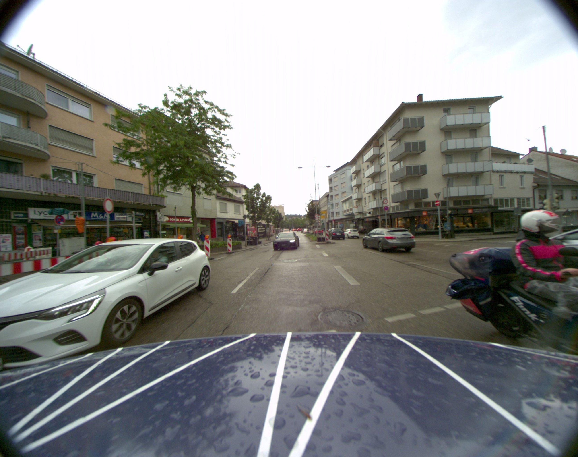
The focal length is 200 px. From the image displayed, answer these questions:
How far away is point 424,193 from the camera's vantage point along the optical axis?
77.4 ft

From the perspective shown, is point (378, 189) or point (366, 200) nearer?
point (378, 189)

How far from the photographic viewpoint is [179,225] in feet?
72.7

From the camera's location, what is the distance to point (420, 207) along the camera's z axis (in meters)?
24.8

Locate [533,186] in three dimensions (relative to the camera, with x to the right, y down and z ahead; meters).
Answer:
(32.21, -5.84, 26.82)

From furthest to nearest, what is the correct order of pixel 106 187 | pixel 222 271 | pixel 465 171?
pixel 465 171 → pixel 106 187 → pixel 222 271

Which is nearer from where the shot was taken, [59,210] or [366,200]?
[59,210]

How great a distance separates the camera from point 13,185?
1121cm

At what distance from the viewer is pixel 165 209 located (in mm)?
21518

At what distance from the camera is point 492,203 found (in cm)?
2467

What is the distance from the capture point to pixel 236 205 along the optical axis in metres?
34.9

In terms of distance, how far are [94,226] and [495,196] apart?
40623mm

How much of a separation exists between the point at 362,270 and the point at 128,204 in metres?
18.8

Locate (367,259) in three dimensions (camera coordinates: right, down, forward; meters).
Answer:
(4.01, 1.50, 10.54)

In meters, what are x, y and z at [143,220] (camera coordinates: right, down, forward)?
(-14.04, -0.96, 19.49)

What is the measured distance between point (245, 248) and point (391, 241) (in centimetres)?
1393

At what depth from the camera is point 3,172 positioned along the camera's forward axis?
468 inches

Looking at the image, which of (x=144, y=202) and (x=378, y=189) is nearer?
(x=144, y=202)

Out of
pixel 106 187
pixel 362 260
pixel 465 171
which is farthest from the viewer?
pixel 465 171

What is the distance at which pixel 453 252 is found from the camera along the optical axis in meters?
3.06

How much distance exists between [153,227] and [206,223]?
9730 millimetres

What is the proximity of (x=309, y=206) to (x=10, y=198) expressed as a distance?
2849 centimetres

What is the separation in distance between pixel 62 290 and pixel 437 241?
5585mm
